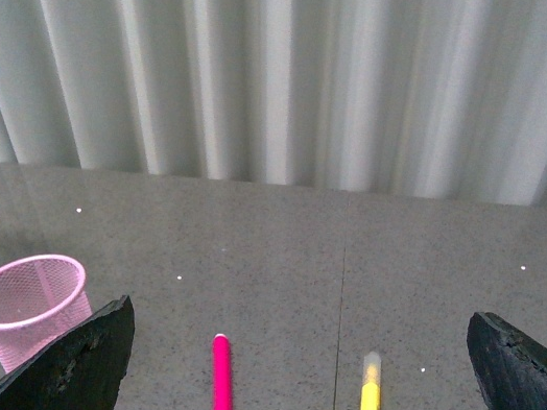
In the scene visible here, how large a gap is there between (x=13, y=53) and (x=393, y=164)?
65.3cm

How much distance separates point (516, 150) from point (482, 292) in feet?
0.890

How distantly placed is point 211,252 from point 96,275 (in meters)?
0.139

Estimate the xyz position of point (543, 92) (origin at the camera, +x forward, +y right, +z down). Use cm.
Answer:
(57.7, 37.0, -15.4)

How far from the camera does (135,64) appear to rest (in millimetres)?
669

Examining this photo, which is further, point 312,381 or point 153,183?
point 153,183

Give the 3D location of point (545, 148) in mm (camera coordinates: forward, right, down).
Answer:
(596, 387, -80)

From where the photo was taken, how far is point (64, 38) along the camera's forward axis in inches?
25.65

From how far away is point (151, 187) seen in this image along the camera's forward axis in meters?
0.689

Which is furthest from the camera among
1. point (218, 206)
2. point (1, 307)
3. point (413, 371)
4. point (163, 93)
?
point (163, 93)

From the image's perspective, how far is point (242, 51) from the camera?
0.655 m

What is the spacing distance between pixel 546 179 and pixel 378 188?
9.65 inches

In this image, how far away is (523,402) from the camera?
7.9 cm

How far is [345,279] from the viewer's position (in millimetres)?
481

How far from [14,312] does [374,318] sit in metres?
0.336

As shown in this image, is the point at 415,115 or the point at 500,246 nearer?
the point at 500,246

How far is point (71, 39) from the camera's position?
0.656 metres

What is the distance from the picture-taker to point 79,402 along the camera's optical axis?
0.074 metres

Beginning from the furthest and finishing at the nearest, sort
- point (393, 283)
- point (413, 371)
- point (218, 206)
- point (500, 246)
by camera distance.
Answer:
point (218, 206) → point (500, 246) → point (393, 283) → point (413, 371)

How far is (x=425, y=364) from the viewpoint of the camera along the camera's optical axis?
374 millimetres

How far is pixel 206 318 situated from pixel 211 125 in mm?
369

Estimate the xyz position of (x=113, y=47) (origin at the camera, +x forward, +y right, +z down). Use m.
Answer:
(0.687, -0.262, -0.258)

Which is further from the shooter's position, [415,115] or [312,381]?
[415,115]
